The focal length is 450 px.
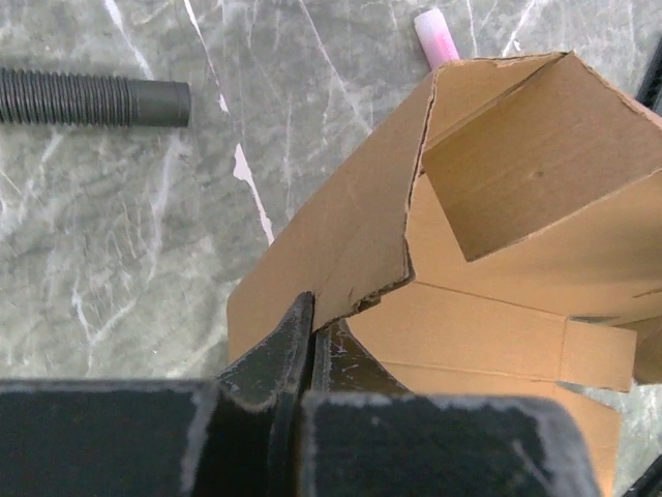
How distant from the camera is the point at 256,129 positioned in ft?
0.877

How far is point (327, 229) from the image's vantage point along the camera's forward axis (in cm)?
14.0

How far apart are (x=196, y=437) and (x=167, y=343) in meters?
0.230

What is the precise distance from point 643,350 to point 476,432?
0.411 meters

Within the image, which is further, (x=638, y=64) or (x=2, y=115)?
(x=638, y=64)

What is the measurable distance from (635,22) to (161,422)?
0.579 m

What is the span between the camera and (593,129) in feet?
0.419

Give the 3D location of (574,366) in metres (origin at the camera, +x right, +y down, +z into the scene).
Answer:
(0.190, 0.091, 0.342)

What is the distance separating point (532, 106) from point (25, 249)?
0.228m

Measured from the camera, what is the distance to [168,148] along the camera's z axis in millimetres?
245

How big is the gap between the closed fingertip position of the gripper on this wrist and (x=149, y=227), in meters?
0.134

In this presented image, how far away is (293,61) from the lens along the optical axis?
0.910 feet

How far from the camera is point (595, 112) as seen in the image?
0.128 meters

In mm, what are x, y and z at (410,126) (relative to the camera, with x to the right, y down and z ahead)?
(20, -31, 114)

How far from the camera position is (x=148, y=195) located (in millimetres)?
240

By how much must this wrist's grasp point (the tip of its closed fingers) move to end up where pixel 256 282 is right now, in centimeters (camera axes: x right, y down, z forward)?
(-2.7, -0.5, 3.4)

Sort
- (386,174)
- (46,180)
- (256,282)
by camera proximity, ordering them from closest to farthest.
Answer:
(386,174), (256,282), (46,180)

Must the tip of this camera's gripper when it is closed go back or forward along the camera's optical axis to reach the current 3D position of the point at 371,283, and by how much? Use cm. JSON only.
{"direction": "back", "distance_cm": 4.3}

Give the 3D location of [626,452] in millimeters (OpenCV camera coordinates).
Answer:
(302, 209, 445)

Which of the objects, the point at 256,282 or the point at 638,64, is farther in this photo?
the point at 638,64

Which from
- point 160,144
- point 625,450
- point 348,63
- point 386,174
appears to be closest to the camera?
point 386,174

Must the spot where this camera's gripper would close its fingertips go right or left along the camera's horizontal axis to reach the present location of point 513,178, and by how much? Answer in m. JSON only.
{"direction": "right", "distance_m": 0.063}

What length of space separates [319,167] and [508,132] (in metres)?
0.156

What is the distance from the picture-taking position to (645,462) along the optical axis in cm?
46.3

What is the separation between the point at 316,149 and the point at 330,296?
180mm

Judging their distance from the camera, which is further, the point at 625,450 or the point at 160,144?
the point at 625,450

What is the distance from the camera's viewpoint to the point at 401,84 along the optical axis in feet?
1.033
